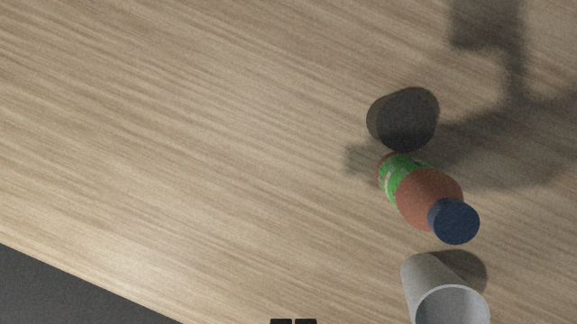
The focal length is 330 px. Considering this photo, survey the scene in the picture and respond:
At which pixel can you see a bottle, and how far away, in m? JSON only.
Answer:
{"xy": [426, 198], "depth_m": 0.244}

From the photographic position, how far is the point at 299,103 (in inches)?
14.48

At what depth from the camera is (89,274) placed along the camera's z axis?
1.404 feet

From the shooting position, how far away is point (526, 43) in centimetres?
34.0

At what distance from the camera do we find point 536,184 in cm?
36.6

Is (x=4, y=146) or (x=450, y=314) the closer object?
(x=450, y=314)

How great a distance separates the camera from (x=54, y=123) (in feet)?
1.29

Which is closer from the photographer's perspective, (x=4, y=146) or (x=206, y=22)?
(x=206, y=22)

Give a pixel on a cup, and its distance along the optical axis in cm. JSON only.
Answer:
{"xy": [443, 301], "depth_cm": 36.9}

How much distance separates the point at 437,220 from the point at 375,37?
21.3 centimetres

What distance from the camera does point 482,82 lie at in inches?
13.78

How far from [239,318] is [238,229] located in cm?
12.0

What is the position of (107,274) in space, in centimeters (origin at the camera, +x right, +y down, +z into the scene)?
(-23.3, 14.6, 42.6)

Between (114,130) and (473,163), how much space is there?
1.350 ft

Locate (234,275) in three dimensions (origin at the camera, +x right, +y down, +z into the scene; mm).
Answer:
(-67, 142, 413)

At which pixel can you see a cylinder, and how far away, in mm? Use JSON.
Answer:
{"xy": [401, 121], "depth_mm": 305}

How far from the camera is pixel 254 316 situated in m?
0.42

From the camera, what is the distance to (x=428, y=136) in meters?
0.31

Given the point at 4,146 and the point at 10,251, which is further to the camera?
the point at 10,251

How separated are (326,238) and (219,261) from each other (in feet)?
0.45
